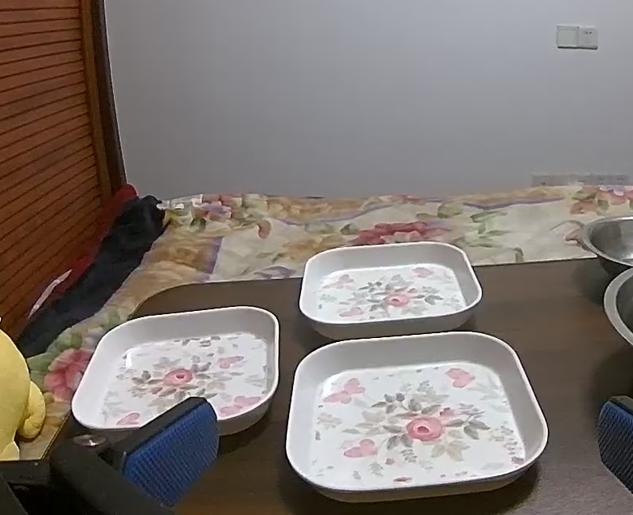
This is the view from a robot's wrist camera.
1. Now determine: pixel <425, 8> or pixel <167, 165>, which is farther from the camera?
Pixel <167, 165>.
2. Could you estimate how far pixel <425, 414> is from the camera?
1.2 ft.
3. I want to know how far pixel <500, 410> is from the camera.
1.2 ft.
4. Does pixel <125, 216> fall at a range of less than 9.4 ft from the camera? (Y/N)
Y.
